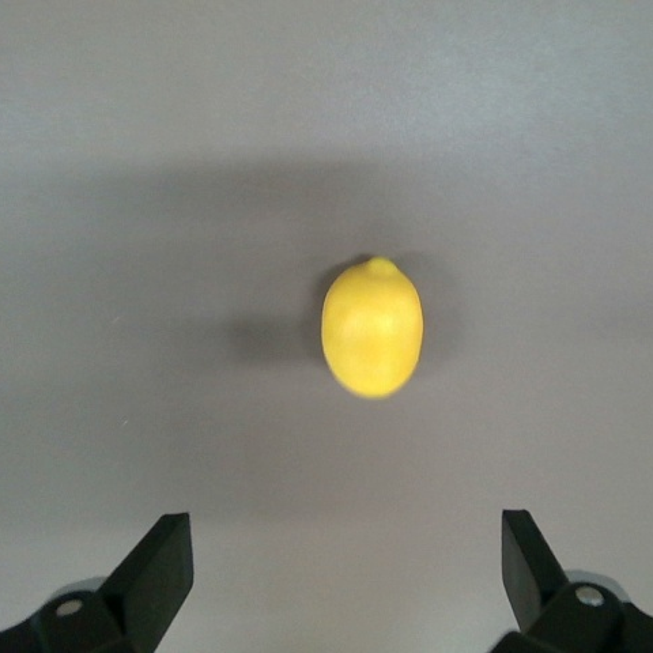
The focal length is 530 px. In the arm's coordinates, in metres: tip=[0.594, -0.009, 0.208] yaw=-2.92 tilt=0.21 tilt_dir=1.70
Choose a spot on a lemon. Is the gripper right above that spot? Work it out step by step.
Lemon: pixel (373, 316)
Going straight down, the gripper lands at: (365, 344)
Gap right in the image ≈ 0.005 m
Gap up in the image ≈ 0.016 m
Image right, in the arm's axes = (cos(yaw), sin(yaw)) = (cos(-2.92), sin(-2.92)) = (-0.976, -0.220)
Image up, in the arm's axes = (-sin(yaw), cos(yaw)) = (0.220, -0.976)
Move = gap right * image right + gap up * image up = 0.005 * (-0.976, -0.220) + 0.016 * (0.220, -0.976) = (-0.001, -0.017) m
Goal = tip + move = (0.594, -0.009) + (-0.001, -0.017) = (0.593, -0.026) m
Length of the move = sqrt((-0.001)^2 + (-0.017)^2) = 0.017 m
Lined up (within 0.02 m)? 0.017 < 0.02, so yes
